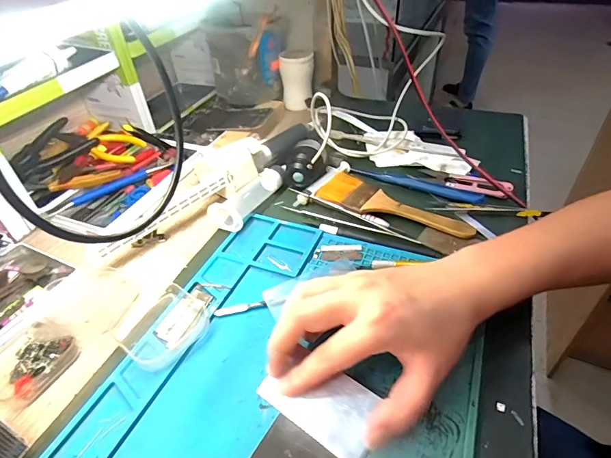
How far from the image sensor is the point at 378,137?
0.524 meters

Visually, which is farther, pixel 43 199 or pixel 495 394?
pixel 43 199

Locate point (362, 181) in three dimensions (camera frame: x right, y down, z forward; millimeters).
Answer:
(67, -56, 455)

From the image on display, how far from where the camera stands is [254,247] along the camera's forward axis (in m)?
0.382

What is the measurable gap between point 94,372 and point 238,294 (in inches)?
4.80

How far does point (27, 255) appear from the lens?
0.396 metres

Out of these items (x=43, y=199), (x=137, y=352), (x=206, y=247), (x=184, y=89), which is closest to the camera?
(x=137, y=352)

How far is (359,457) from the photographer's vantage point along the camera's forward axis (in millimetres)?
236

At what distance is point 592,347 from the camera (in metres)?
1.004

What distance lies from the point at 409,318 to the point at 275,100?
470mm

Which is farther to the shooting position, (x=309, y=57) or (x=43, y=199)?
(x=309, y=57)

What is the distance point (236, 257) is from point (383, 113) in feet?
1.116

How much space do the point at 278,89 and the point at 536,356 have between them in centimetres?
97.5

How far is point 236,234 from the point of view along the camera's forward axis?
1.301 ft

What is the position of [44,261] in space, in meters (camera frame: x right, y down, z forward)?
(-0.261, 0.033, 0.387)

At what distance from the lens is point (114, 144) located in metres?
0.512

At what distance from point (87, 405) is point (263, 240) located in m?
0.197

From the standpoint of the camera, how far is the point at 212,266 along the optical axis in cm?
36.3

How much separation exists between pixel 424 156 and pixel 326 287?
288mm

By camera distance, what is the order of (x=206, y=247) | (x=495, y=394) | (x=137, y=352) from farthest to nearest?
(x=206, y=247) → (x=137, y=352) → (x=495, y=394)

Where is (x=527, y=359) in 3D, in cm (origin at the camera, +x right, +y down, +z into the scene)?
(16.3, 9.6, 28.3)

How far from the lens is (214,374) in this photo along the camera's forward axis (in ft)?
0.931
